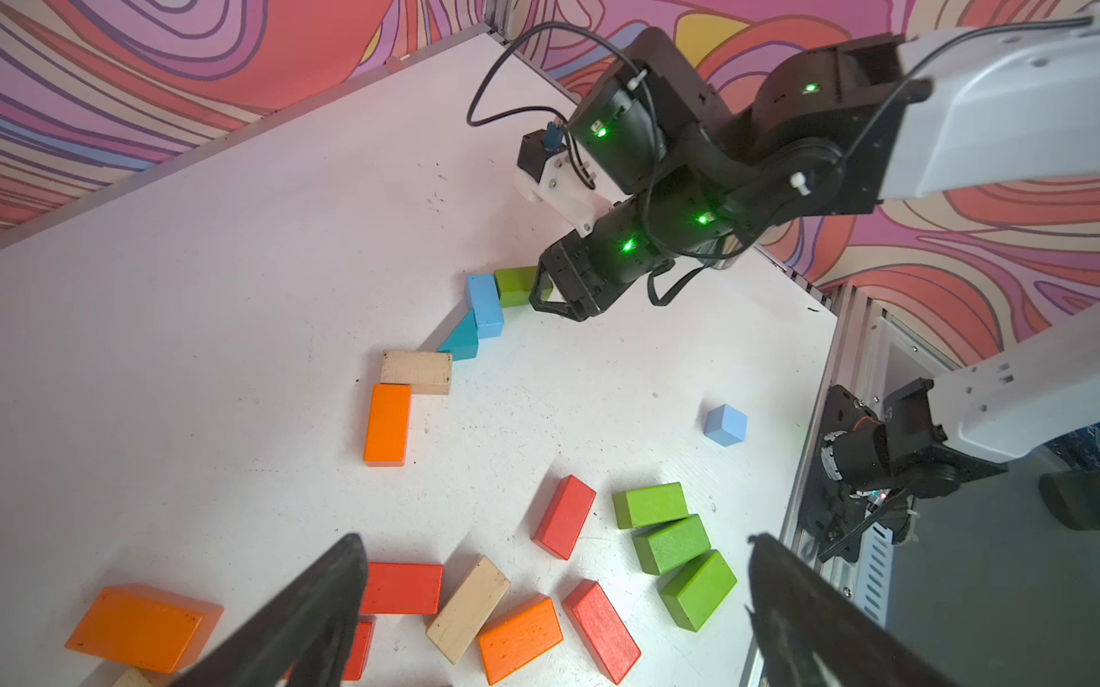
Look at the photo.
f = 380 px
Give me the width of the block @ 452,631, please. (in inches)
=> 1.1 inches
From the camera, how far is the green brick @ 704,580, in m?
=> 0.335 meters
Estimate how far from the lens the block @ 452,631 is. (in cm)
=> 27.0 centimeters
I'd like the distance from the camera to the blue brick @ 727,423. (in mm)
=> 408 millimeters
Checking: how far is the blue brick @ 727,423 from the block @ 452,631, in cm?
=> 31.1 centimeters
